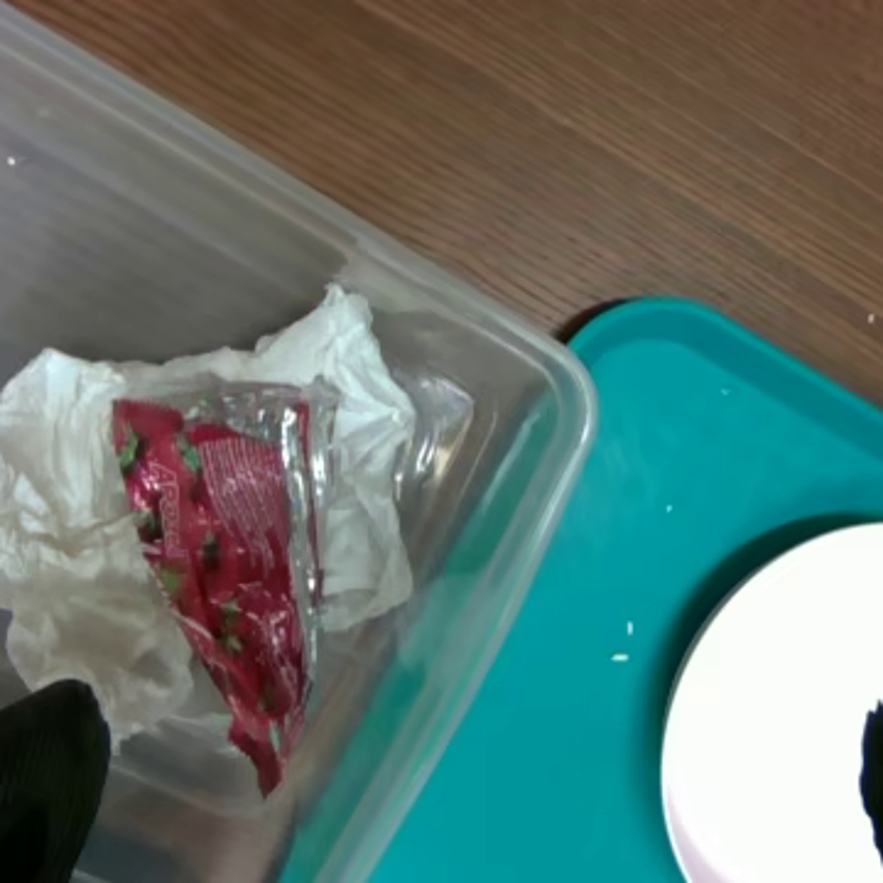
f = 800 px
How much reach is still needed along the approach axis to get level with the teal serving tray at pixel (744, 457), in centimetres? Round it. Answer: 22 cm
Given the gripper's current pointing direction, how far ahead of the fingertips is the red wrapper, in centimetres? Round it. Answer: 14 cm
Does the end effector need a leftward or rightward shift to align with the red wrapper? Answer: left
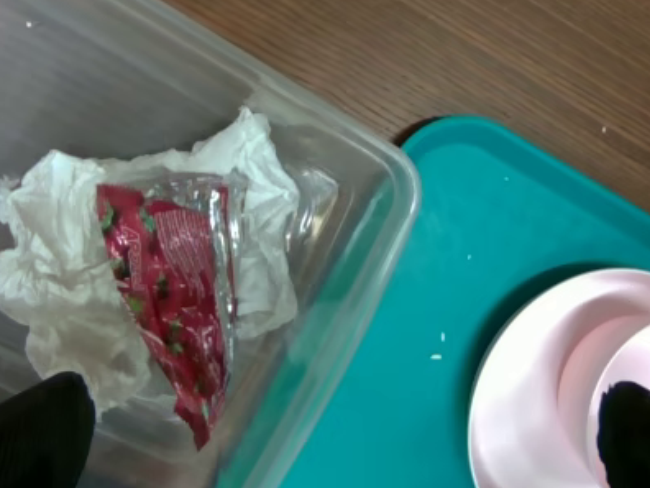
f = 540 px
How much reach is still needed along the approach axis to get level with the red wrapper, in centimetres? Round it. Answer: 14 cm
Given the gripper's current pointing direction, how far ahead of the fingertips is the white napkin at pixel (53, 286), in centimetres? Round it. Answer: 14 cm
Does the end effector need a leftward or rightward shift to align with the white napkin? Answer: left
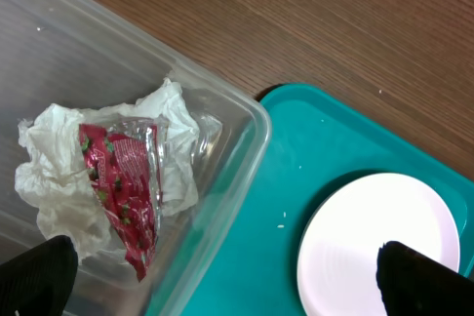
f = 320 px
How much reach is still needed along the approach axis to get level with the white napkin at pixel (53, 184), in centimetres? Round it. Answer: 14 cm
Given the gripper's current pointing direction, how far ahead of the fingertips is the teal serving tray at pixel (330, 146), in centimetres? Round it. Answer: 22 cm
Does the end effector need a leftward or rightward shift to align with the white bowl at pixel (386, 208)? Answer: right
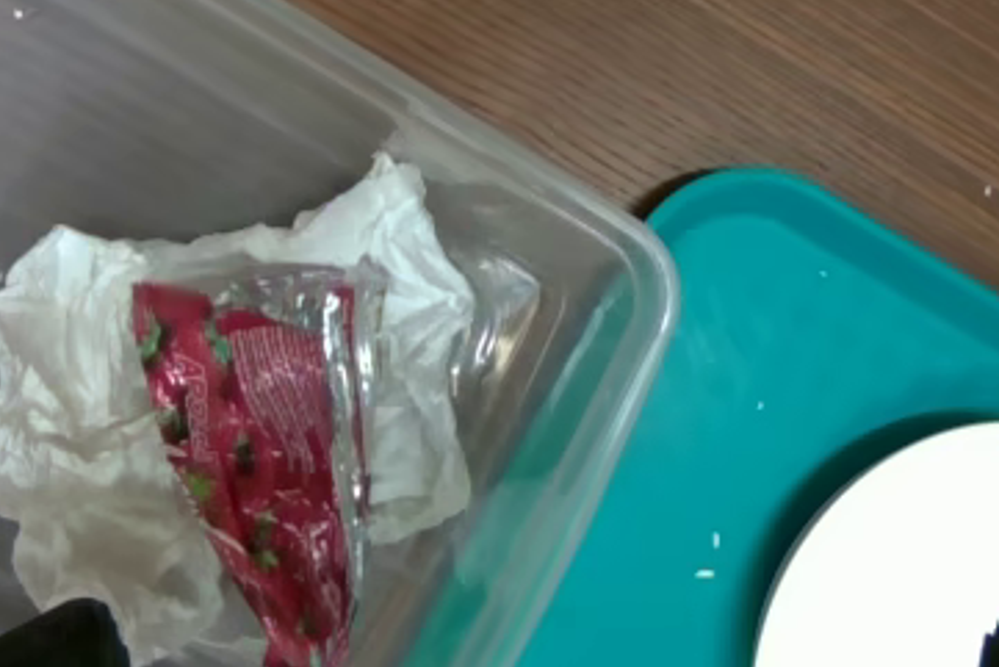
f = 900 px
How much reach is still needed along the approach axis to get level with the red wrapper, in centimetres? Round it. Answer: 14 cm
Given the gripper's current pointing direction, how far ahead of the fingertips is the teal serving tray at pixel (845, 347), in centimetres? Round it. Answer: 22 cm
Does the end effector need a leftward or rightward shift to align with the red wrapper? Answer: left
